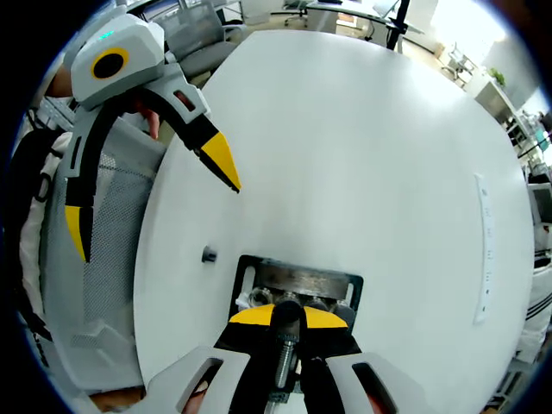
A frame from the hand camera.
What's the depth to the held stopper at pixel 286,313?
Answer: 119 millimetres.
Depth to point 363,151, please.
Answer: 221 millimetres.
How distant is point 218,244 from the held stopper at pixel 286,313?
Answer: 118 millimetres.
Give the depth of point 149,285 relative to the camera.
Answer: 191 millimetres.
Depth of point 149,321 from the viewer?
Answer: 179 millimetres.
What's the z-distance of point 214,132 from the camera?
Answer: 121 millimetres.
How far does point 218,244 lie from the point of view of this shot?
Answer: 200 millimetres.
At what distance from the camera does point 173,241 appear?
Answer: 202 millimetres.
